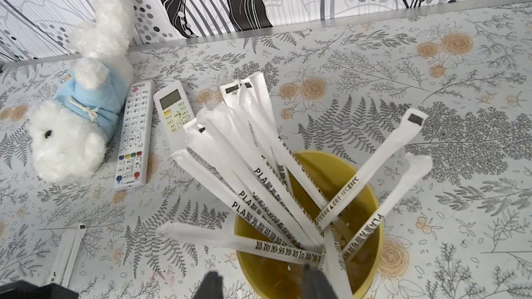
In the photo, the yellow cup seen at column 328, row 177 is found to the right of the gripper.
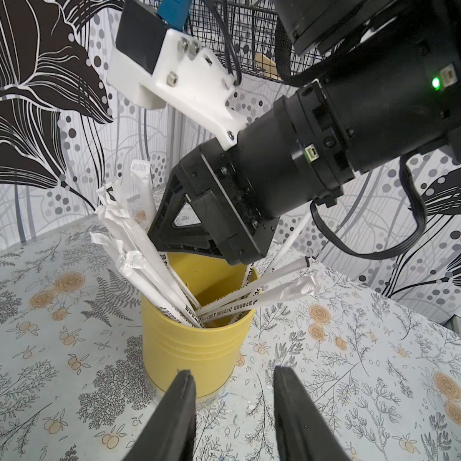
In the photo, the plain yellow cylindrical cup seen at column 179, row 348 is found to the left of the gripper.
